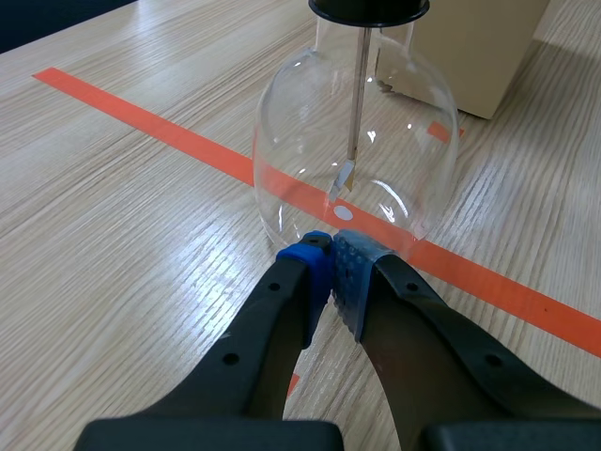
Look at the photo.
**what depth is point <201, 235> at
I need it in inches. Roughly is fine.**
8

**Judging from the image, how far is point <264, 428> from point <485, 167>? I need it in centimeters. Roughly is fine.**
24

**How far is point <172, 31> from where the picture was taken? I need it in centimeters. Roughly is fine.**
37

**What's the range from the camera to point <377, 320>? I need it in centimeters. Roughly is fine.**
12

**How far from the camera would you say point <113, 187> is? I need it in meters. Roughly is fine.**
0.23

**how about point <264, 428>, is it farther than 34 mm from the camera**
yes

